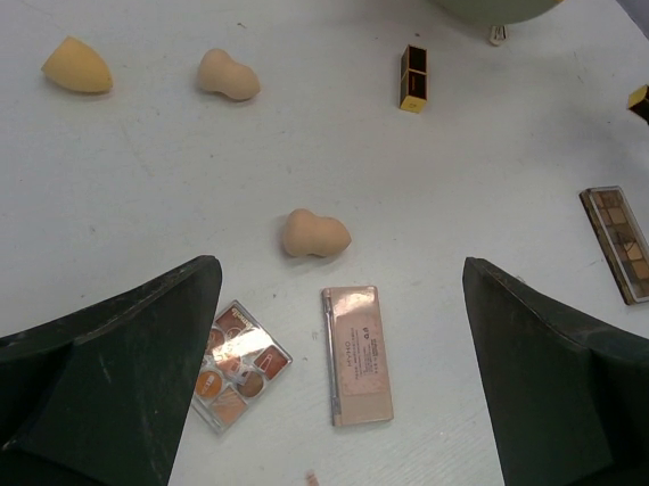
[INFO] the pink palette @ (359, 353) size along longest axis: 4.1 inches
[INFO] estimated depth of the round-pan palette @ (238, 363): 13.0 inches
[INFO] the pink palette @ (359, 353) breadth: 1.8 inches
